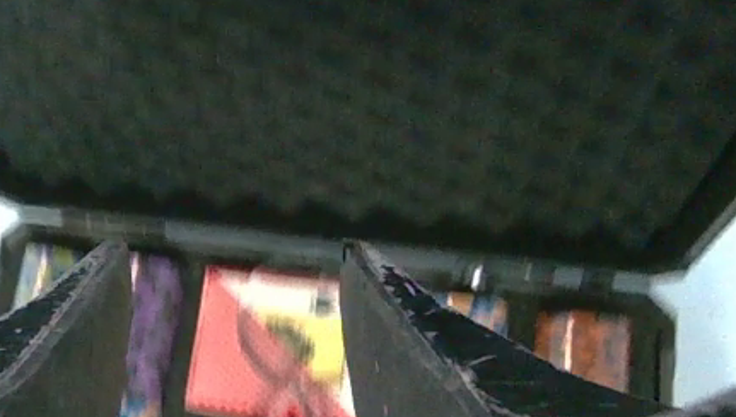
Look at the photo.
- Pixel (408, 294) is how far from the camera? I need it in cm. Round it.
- about 12 cm
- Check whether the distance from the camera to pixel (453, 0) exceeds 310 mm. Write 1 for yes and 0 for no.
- 0
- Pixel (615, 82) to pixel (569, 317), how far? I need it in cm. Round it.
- about 12 cm
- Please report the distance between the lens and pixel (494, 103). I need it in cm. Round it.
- about 28 cm
